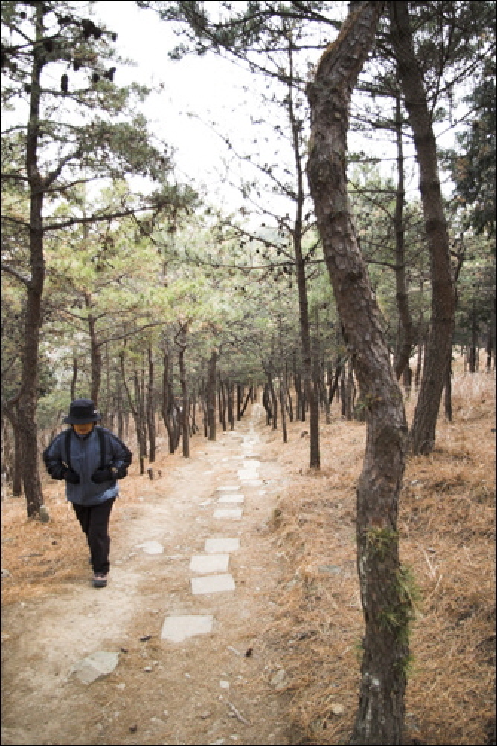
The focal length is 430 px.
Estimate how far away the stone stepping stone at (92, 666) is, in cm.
294.1
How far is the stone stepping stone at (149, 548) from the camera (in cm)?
544.9
